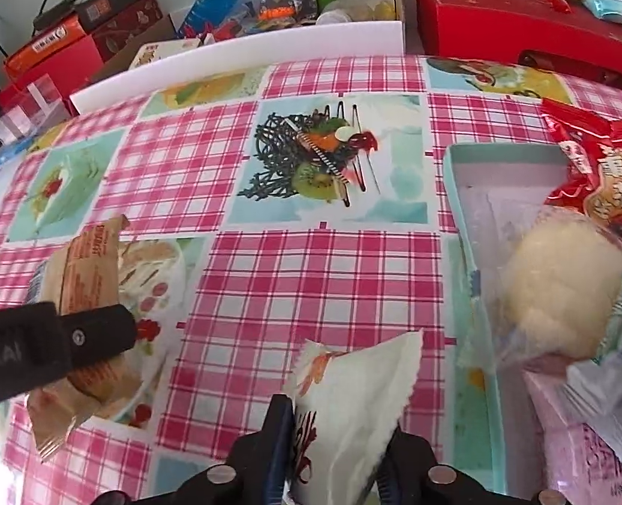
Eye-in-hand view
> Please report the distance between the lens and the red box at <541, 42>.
11.7 in.
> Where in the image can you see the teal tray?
<463, 221>
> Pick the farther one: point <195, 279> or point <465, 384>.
Point <195, 279>.
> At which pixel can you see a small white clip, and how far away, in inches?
Not found.
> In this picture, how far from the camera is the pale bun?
4.3 in.
